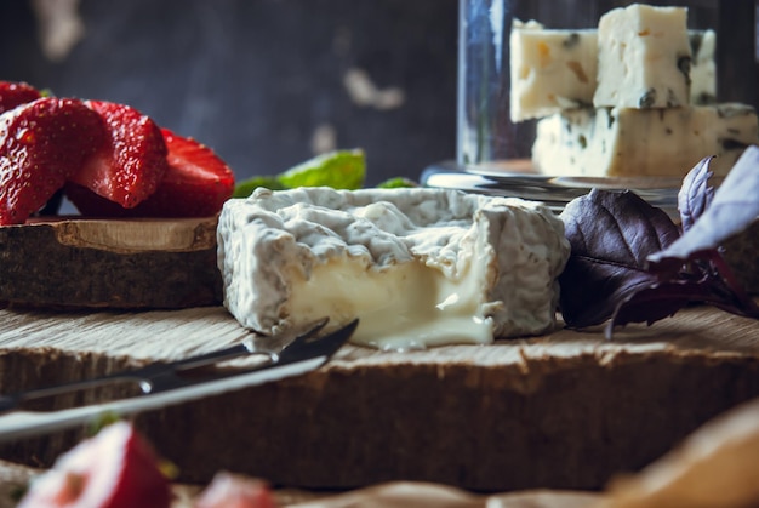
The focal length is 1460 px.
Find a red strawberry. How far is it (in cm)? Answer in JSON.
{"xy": [176, 187], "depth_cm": 46.0}
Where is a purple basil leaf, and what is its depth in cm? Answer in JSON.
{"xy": [609, 252], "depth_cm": 40.2}
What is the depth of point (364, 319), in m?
0.393
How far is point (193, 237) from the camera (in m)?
0.442
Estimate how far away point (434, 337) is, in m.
0.382
